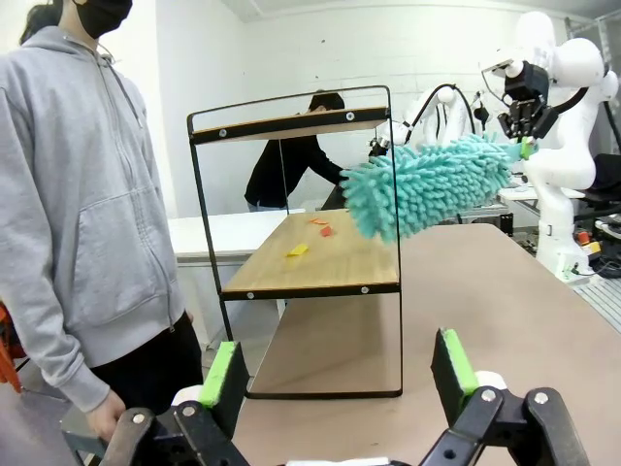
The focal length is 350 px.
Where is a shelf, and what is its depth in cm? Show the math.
Position in the image: (320, 263)
Opposite edges: (250, 257), (397, 250)
Size in pixels = sqrt((397 - 250)^2 + (257 - 250)^2) = 147 px
Physical size: about 20.1 cm
Depth = focal length * physical size / size in pixels = 350 * 20.1 / 147 = 47.9 cm
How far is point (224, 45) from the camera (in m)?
2.805
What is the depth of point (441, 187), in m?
0.413
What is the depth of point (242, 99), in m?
3.276
